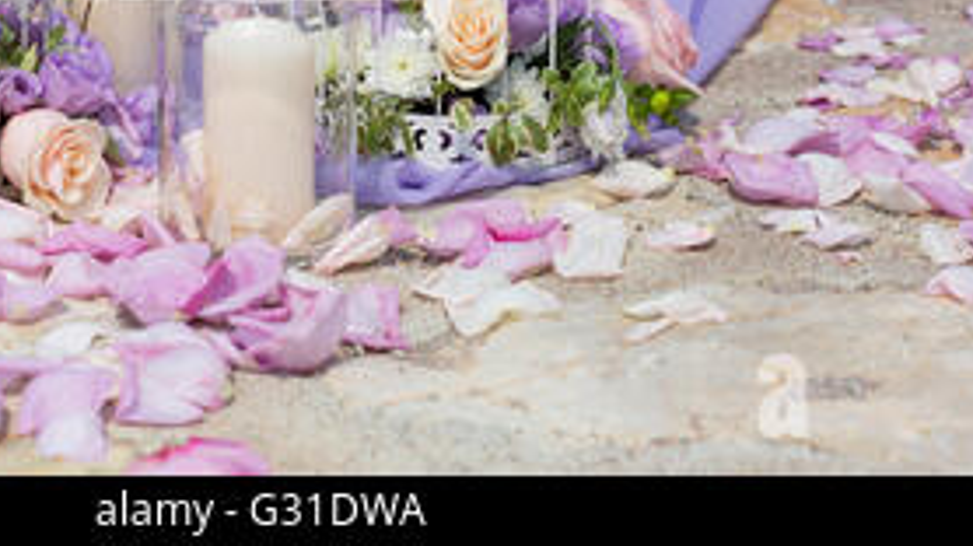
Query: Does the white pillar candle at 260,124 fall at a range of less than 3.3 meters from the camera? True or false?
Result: true
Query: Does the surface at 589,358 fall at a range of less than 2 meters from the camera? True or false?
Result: true
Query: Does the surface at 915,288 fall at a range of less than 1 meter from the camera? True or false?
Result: false
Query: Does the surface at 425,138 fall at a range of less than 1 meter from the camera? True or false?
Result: false
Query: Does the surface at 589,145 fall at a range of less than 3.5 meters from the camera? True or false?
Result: true
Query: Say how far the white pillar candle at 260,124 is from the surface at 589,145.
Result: Approximately 26.4 centimeters.
